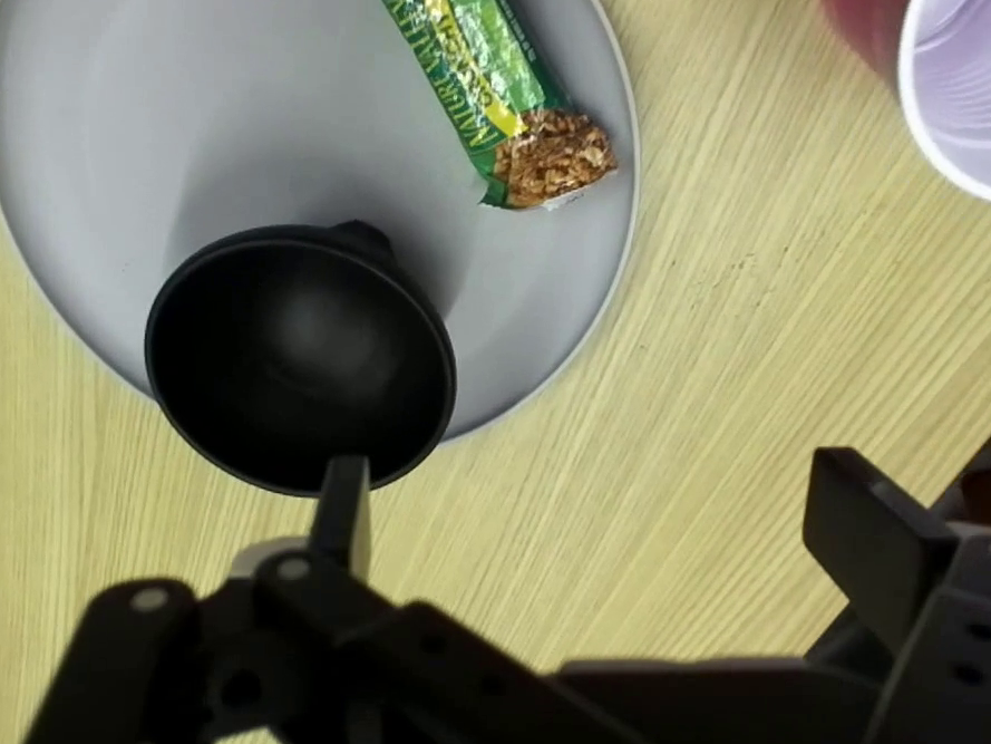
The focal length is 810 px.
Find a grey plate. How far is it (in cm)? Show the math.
Location: (197, 118)
Opposite edges: (6, 218), (633, 218)
Apparent size = 633 − 6 = 627 px
Actual size ≈ 26.4 cm
Distance from the camera = focal length × actual size / apparent size = 810 × 26.4 / 627 = 34.1 cm
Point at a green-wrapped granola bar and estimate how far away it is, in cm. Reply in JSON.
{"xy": [540, 148], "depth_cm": 30.6}
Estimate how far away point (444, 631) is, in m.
0.09
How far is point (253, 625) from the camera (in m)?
0.11
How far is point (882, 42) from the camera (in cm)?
21.7
